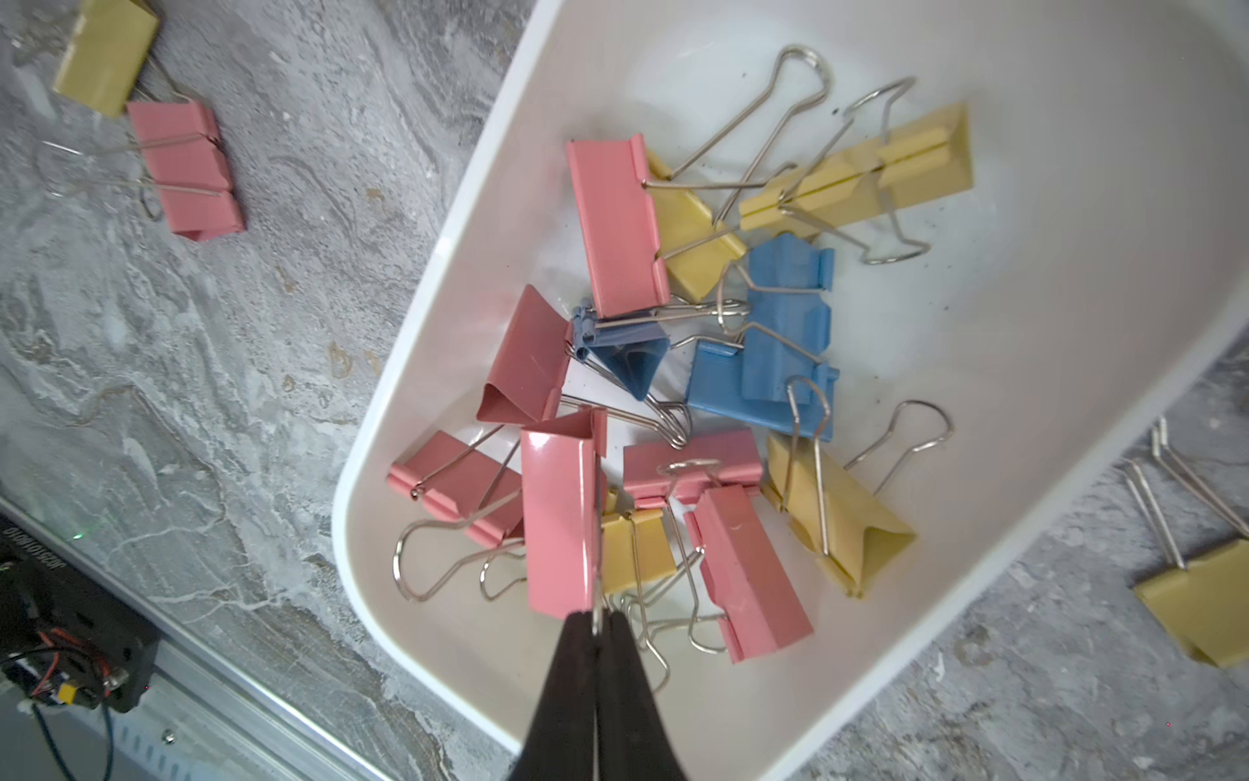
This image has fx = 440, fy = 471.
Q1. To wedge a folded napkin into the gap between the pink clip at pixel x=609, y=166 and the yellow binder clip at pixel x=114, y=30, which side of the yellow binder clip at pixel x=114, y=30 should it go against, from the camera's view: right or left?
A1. right

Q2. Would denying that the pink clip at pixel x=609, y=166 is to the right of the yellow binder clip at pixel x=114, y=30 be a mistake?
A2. yes

